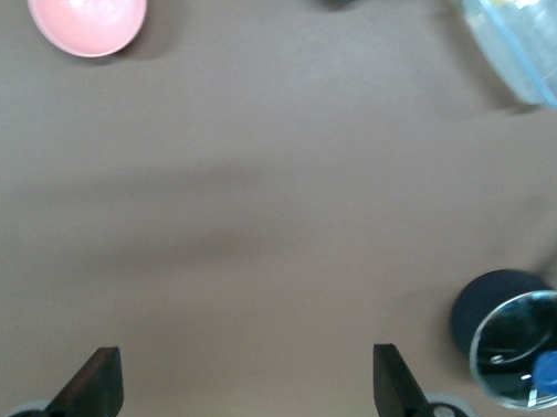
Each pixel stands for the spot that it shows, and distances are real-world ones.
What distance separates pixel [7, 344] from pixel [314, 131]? Around 56.0 centimetres, point to point.
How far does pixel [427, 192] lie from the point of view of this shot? Close to 59.3 centimetres.
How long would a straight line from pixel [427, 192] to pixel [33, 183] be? Around 54.7 centimetres.
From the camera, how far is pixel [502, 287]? Somewhere near 57.8 centimetres.
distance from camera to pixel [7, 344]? It's about 64.9 centimetres away.
